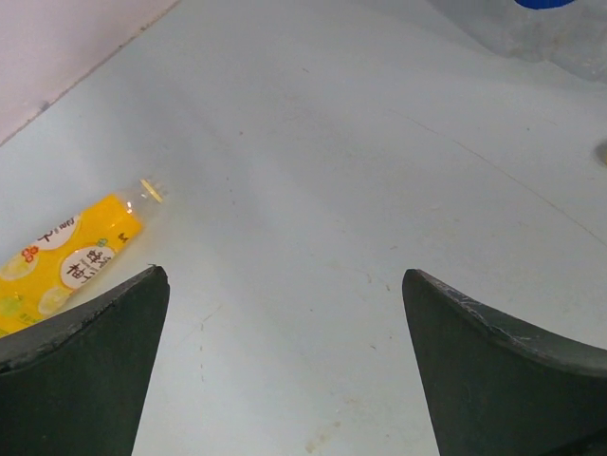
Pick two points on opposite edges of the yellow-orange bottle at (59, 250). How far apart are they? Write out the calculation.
True size ≈ 6.0 cm
Edge pixels: (46, 233), (84, 283)
Size in pixels = √((84 − 46)² + (283 − 233)²) = 63 px
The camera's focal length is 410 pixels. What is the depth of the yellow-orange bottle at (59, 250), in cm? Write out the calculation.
Distance from the camera = focal length × true size / size in pixels = 410 × 6.0 / 63 = 39.0 cm
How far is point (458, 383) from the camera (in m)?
0.100
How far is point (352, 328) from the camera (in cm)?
35.1
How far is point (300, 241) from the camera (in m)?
0.392
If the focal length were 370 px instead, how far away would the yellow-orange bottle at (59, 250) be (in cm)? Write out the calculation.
Distance from the camera = focal length × true size / size in pixels = 370 × 6.0 / 63 = 35.2 cm
